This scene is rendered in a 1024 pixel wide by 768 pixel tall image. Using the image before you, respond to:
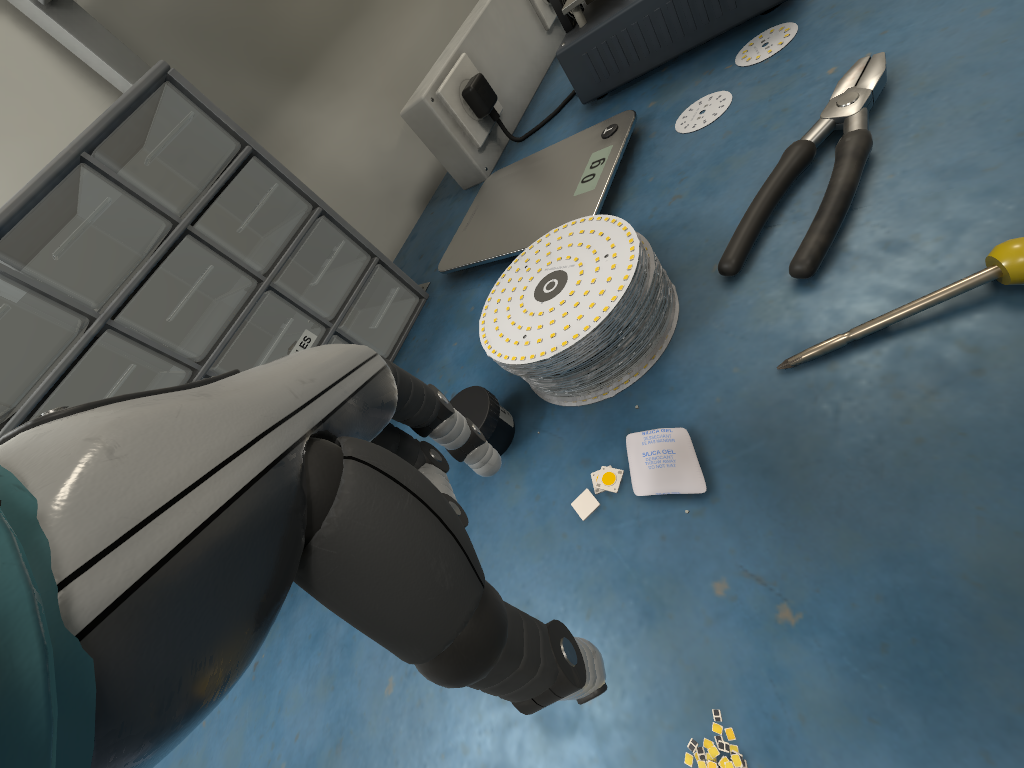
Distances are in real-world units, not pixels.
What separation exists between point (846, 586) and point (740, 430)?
3.05 inches

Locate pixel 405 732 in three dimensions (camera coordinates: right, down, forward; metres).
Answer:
(-0.060, 0.198, 0.248)

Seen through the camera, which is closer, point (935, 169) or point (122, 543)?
point (122, 543)

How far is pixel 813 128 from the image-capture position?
0.280 m

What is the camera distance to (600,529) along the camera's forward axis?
9.45 inches

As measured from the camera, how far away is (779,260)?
259 mm

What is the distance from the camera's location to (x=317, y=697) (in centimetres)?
30.3

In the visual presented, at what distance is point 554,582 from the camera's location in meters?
0.240

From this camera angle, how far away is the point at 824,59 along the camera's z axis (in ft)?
1.067

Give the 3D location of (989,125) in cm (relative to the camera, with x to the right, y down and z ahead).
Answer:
(24.5, -13.3, 22.5)

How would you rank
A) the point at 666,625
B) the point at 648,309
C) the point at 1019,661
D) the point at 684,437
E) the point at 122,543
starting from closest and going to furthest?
the point at 122,543 < the point at 1019,661 < the point at 666,625 < the point at 684,437 < the point at 648,309

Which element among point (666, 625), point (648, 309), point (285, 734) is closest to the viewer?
point (666, 625)

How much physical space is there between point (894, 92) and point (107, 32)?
66.2 centimetres

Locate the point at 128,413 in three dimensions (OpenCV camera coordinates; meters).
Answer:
(-0.053, 0.004, 0.060)

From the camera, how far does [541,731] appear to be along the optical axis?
0.674 ft

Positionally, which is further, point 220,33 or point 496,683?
point 220,33

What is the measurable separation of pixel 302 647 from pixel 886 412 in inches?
16.00

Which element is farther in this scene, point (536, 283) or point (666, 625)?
point (536, 283)

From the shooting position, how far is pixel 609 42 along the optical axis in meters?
0.462

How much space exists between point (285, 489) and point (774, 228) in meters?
0.308

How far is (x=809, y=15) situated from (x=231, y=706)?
2.433ft

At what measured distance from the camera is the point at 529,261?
0.328 metres

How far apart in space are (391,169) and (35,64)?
384mm
